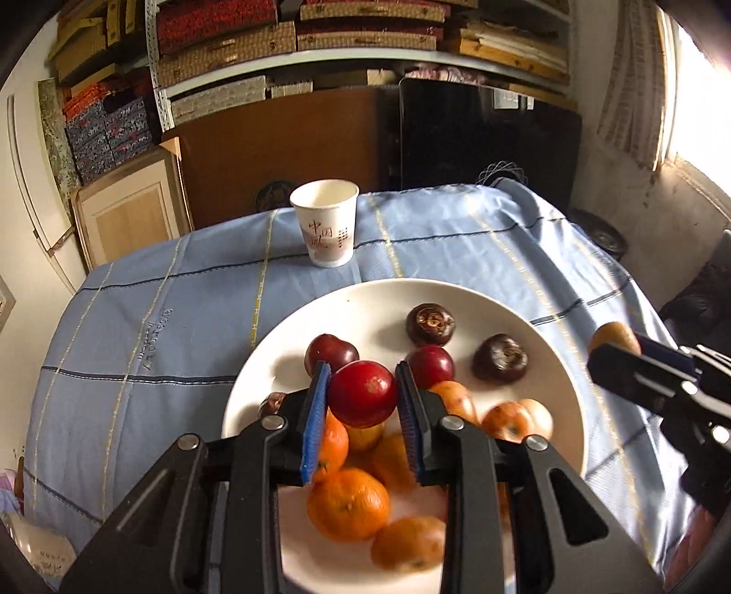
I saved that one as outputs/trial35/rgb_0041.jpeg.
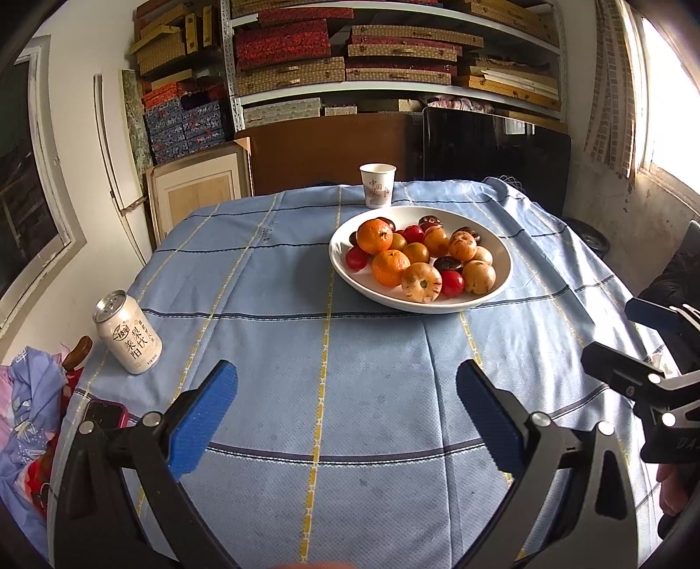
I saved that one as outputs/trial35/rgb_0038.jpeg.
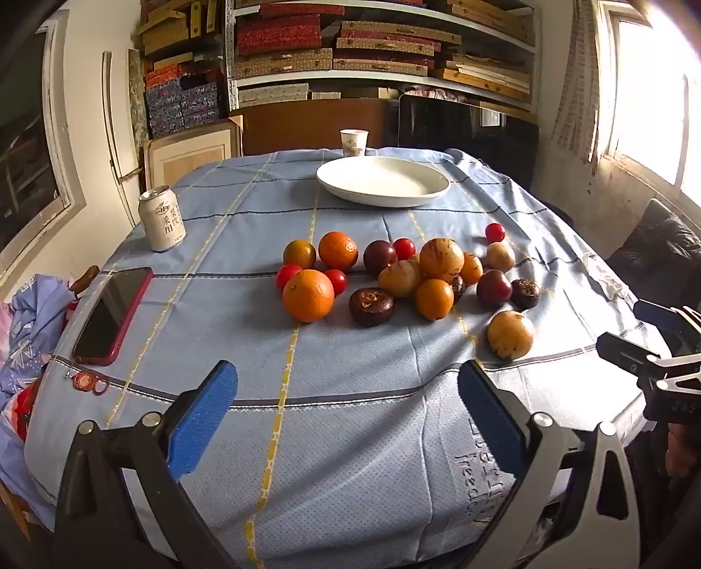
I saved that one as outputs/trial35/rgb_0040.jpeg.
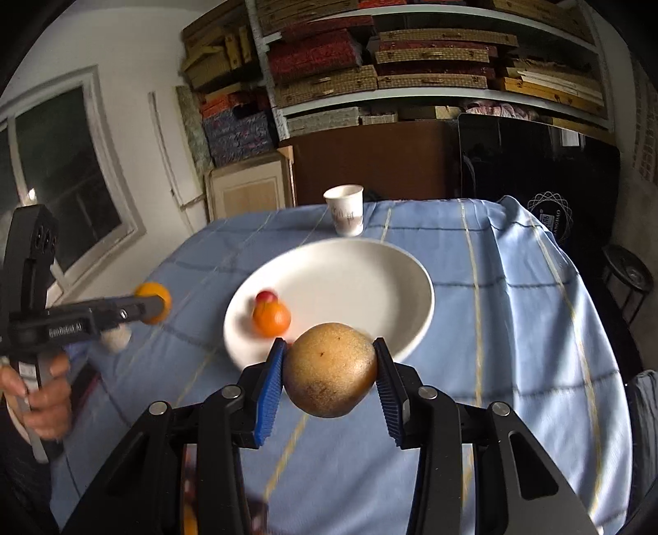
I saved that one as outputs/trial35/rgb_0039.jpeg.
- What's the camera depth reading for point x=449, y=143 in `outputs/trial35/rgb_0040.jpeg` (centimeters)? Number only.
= 129.1
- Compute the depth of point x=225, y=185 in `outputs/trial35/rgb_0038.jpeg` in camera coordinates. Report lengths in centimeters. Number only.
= 119.5
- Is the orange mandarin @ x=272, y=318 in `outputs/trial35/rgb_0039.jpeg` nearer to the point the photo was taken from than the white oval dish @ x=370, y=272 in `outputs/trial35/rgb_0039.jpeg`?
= yep
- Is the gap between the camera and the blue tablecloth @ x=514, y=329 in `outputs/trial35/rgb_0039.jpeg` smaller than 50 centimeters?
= yep
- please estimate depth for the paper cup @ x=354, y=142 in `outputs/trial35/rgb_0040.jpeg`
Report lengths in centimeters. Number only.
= 61.5
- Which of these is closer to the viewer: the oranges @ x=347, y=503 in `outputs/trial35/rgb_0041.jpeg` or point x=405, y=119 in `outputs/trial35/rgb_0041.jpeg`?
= oranges @ x=347, y=503 in `outputs/trial35/rgb_0041.jpeg`
